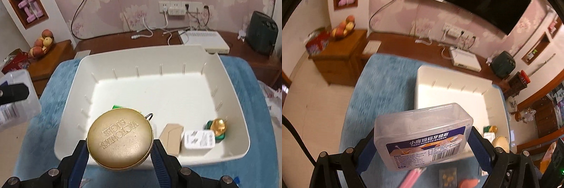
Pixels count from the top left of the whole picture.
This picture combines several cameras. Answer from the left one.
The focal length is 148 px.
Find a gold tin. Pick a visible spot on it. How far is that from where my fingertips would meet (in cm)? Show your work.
Where the fingertips would meet: at (121, 146), depth ≈ 12.9 cm
Gold tin: at (120, 142), depth ≈ 10.4 cm
Ahead = object depth - fingertip depth = 10.4 - 12.9 = -2.5 cm
Right of the fingertips ≈ -0.1 cm
Down from the fingertips ≈ -1.0 cm
Total distance = √(ahead² + right² + down²) = √((-2.5)² + (-0.1)² + (-1.0)²) = 2.7 cm
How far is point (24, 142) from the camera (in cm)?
34.6
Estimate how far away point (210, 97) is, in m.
0.291
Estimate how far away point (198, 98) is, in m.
0.299
